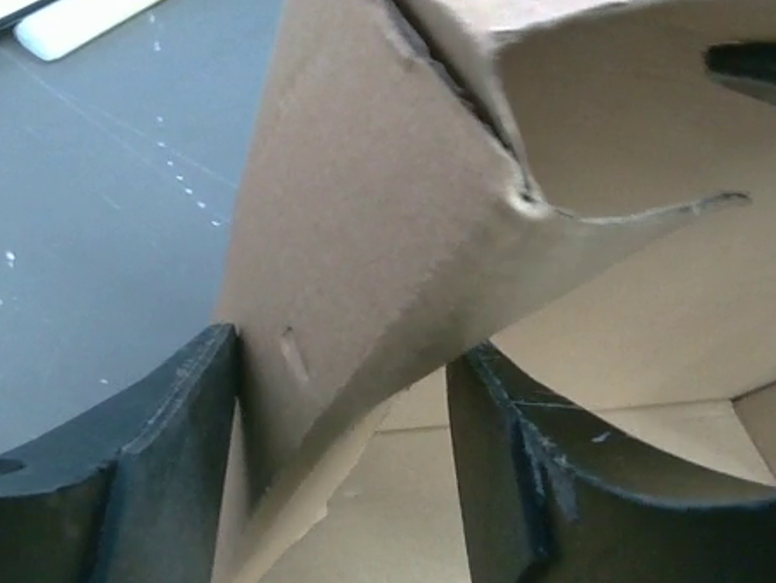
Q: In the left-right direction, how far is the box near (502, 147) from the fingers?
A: Best guess: 1.8 cm right.
